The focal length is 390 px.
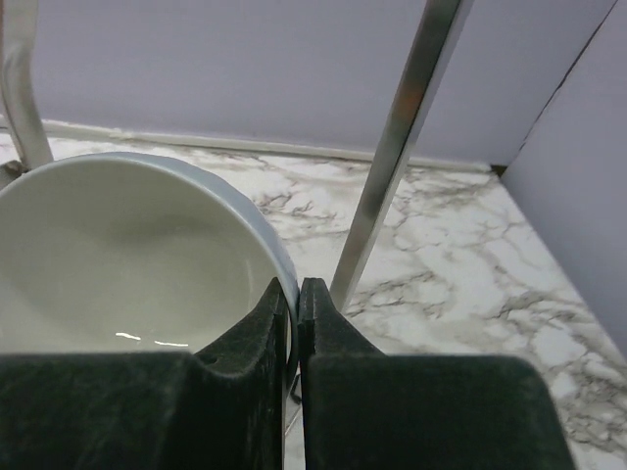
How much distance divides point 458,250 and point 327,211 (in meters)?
0.155

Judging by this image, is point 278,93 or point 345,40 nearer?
point 345,40

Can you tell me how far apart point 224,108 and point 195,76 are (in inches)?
1.97

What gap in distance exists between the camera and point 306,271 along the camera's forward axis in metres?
0.370

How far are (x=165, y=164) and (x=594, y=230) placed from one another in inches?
19.92

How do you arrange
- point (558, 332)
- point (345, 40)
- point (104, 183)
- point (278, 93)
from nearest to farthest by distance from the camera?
point (104, 183) < point (558, 332) < point (345, 40) < point (278, 93)

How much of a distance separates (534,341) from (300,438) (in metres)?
0.374

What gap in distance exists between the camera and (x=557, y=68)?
1.636 feet

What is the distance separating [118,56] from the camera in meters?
0.425

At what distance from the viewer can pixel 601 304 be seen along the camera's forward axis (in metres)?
0.429

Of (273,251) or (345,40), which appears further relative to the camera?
(345,40)

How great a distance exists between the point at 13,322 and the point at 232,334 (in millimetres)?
101

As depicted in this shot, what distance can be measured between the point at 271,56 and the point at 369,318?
1.042ft

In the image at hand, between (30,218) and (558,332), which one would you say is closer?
(30,218)

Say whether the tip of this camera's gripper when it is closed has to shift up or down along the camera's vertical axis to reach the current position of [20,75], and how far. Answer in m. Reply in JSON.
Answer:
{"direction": "up", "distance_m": 0.121}

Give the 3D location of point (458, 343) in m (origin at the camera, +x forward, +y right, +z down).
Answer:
(0.347, 0.129, 0.096)

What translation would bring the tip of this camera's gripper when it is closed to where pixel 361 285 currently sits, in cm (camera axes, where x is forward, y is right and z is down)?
(22.2, 5.2, 2.9)

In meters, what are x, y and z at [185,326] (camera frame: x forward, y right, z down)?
(0.160, -0.054, 0.037)

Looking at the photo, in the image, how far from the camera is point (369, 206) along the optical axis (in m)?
0.157

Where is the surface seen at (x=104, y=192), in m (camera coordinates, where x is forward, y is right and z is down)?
(0.126, -0.069, -0.015)

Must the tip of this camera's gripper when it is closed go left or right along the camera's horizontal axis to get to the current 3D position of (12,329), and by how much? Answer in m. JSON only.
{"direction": "left", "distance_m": 0.102}

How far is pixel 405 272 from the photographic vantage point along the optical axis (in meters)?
0.394

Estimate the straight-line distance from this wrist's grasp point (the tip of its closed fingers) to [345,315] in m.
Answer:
0.204

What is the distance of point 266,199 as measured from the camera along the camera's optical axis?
1.415ft

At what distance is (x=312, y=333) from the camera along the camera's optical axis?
0.295ft

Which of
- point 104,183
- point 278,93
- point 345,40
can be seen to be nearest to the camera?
point 104,183

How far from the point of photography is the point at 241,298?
15.4 centimetres
